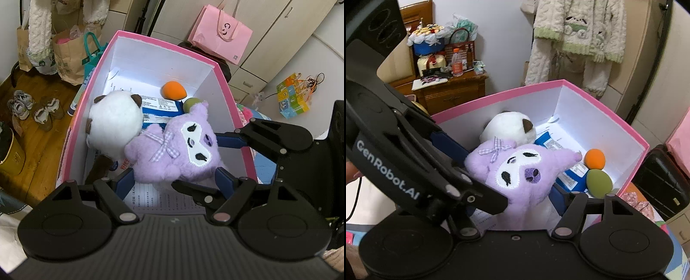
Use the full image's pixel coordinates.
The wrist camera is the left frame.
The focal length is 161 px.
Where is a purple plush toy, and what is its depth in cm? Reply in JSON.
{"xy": [176, 149], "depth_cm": 15.4}
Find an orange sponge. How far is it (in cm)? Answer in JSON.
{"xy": [173, 90], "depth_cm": 31.3}
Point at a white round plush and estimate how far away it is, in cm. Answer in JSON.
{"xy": [116, 122], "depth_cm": 17.2}
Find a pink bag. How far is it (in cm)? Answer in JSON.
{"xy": [221, 36], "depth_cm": 75.4}
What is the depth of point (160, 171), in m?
0.145
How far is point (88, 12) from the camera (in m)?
0.666
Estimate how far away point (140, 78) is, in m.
0.319
